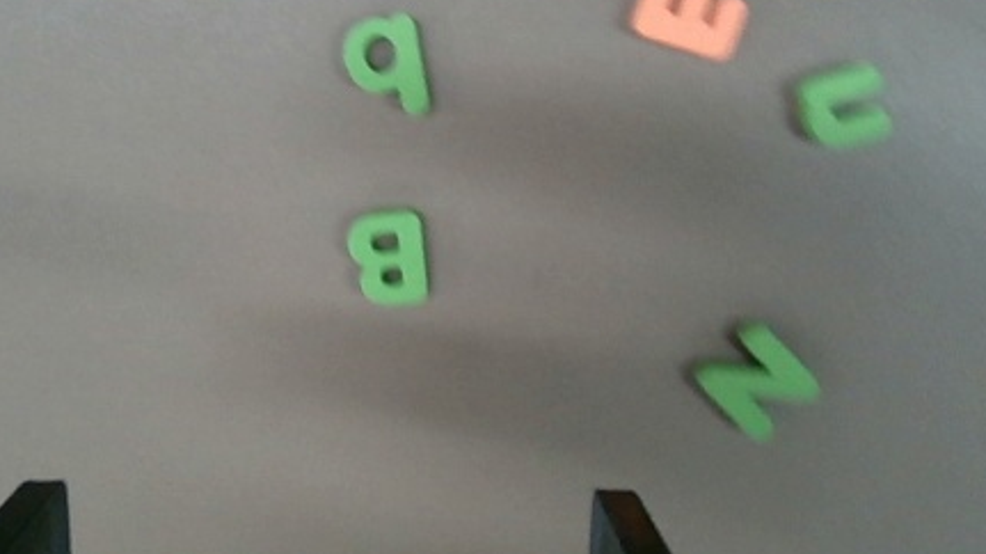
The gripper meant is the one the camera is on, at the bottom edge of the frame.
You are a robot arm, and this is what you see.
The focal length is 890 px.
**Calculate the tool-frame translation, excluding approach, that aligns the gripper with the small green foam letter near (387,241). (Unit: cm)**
To center the small green foam letter near (387,241) on the tool axis, the gripper moves 1.0 centimeters right and 3.4 centimeters up.

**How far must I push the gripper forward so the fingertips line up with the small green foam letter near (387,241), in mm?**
The along-axis distance from the fingertips to the small green foam letter near (387,241) works out to 144 millimeters.

